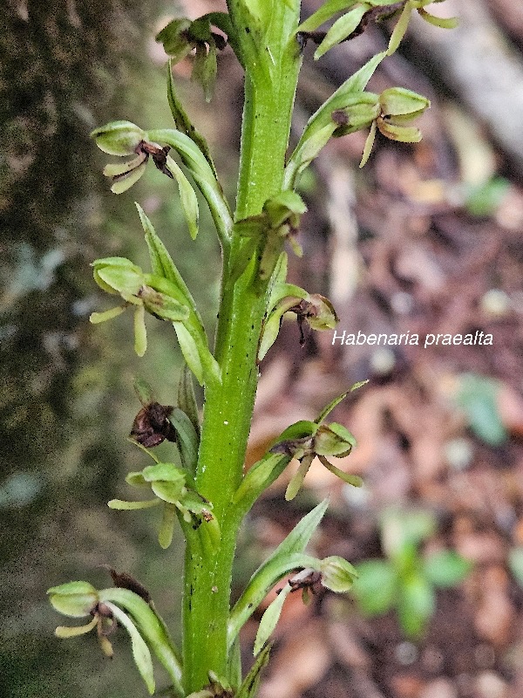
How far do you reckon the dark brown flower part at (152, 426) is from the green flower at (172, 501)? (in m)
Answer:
About 0.012 meters apart.
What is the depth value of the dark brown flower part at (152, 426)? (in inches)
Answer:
About 4.9 inches from the camera.
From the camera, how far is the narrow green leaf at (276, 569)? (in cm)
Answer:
Estimated at 12.7 centimeters.
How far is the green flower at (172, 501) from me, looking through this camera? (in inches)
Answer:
It's roughly 4.6 inches from the lens.
